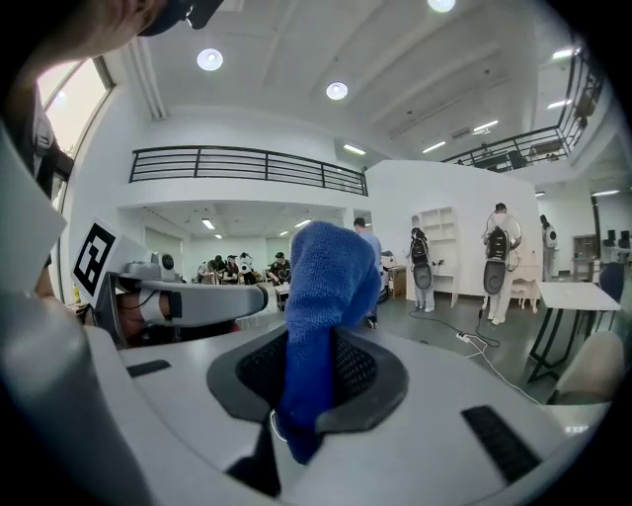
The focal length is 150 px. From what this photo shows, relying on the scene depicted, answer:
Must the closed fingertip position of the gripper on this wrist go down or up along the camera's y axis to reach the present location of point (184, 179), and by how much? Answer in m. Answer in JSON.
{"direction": "up", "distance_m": 1.470}

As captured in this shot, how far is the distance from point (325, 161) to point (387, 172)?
73.09 inches

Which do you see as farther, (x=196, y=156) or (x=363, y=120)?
(x=363, y=120)

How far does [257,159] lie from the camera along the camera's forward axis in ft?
10.14

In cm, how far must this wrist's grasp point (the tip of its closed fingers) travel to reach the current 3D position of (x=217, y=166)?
385.2

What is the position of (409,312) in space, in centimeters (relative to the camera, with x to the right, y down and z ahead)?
(171.7, 115.0, 234.2)

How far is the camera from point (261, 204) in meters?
3.17

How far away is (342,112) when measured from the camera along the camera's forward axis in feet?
14.05

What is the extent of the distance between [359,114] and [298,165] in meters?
3.78

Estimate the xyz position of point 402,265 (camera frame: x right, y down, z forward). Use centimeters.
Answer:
(224.9, 40.2, 351.8)

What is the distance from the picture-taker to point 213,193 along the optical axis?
8.390 feet

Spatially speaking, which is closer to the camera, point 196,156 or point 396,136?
point 196,156

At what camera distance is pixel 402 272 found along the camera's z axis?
329.1 cm

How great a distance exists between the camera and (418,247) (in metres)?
2.39

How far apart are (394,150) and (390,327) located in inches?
286.47

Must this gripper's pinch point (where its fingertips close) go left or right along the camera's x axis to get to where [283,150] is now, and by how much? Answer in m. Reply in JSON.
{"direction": "left", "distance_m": 0.823}

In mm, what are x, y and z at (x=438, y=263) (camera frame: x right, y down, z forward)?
(2446, 269, 2449)

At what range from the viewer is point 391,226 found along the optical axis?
3772 millimetres

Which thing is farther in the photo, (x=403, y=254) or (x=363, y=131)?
(x=363, y=131)

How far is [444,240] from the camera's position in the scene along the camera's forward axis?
2575 mm

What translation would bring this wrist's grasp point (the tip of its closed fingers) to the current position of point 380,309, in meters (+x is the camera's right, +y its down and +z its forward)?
(1.298, 1.130, 2.580)

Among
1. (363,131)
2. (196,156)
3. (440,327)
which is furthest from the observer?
(363,131)

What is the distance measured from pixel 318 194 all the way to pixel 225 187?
217.1 centimetres

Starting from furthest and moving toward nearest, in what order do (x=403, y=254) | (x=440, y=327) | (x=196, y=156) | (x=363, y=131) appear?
1. (x=363, y=131)
2. (x=403, y=254)
3. (x=196, y=156)
4. (x=440, y=327)

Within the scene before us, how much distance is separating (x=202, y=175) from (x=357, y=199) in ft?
13.36

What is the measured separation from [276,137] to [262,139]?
0.40 meters

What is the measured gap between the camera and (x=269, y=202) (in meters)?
3.14
